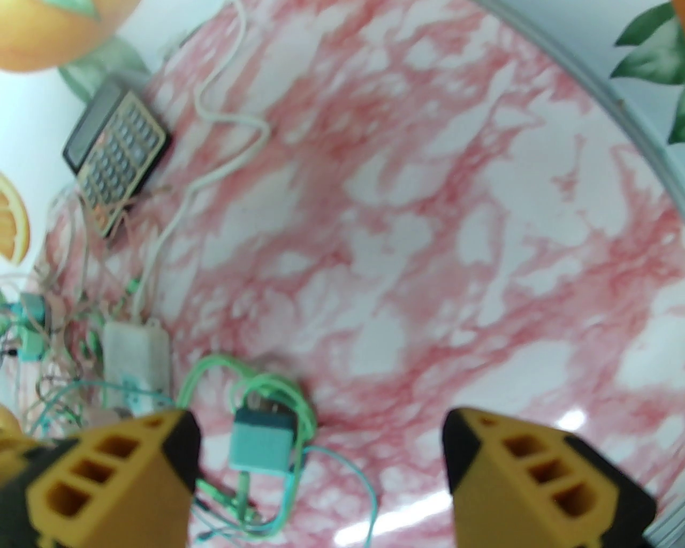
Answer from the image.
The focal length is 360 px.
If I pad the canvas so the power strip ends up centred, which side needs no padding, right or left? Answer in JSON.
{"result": "right"}
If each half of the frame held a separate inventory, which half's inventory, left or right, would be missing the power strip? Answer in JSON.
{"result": "right"}
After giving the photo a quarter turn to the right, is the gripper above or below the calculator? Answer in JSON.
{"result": "below"}
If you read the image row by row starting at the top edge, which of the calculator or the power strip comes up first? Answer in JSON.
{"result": "the calculator"}
